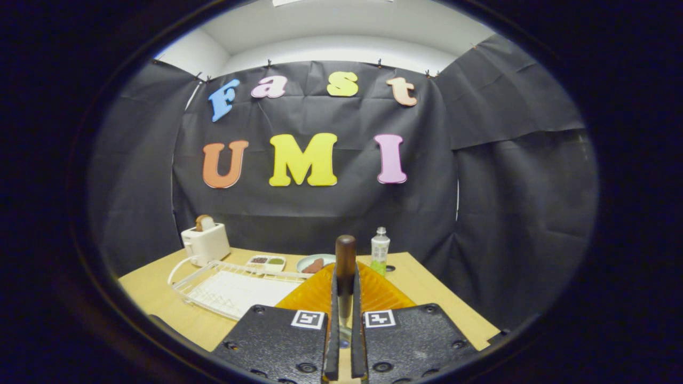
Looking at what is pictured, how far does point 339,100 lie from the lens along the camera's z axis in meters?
0.830

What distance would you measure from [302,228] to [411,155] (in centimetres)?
70.9

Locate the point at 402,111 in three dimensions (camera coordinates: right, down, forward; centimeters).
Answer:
(33.5, -57.9, 86.4)

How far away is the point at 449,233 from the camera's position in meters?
0.856

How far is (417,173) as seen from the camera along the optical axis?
86.7cm

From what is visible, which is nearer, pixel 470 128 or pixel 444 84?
pixel 470 128

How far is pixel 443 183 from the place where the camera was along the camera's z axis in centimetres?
85.4

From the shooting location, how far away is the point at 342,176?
833mm

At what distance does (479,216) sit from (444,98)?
35.15 inches

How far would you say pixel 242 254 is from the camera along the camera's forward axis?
2.107 ft

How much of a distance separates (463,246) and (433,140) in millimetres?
724

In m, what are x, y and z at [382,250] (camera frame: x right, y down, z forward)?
(0.110, 0.191, 0.496)

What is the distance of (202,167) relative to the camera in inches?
27.87

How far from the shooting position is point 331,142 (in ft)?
2.712

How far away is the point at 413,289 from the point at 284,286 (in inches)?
15.36

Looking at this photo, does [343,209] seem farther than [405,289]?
Yes

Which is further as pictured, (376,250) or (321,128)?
(321,128)
